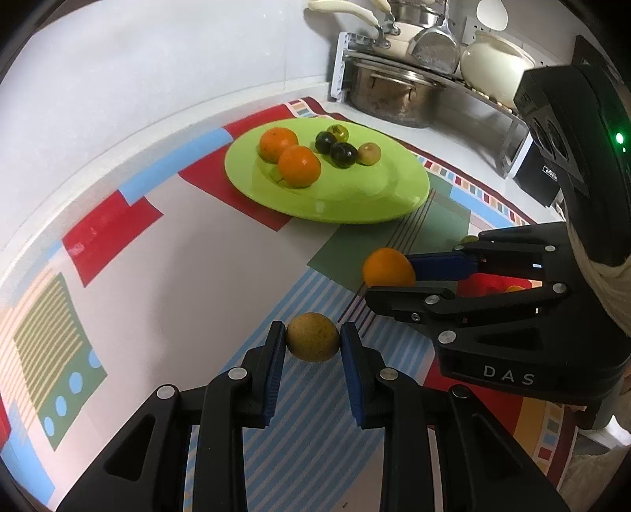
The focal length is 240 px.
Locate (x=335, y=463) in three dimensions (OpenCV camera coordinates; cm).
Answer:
(1.2, 10.7, 9.9)

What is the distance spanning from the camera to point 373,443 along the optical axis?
10.7 cm

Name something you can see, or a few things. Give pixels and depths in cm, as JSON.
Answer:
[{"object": "steel pot", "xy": [385, 99], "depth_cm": 35.4}, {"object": "mat", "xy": [138, 276], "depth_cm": 15.5}, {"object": "brownish-yellow fruit", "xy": [312, 337], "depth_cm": 11.0}]

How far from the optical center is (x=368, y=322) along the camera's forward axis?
0.500ft

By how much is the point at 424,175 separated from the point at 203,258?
0.238m

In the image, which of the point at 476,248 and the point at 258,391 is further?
the point at 476,248

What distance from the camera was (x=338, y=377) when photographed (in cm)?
13.0

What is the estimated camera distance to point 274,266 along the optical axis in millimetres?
172

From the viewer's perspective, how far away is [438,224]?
21.8 cm

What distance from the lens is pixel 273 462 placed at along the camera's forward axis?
0.098 m

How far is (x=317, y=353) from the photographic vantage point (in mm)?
110

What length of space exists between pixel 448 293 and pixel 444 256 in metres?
0.038

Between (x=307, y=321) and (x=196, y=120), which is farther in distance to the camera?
(x=196, y=120)

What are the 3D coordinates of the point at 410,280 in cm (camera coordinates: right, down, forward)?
(6.1, 0.8, 14.3)

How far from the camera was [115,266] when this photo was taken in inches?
6.21

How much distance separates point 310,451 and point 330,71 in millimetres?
601

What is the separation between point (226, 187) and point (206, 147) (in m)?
0.085

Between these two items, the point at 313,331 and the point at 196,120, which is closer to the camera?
the point at 313,331
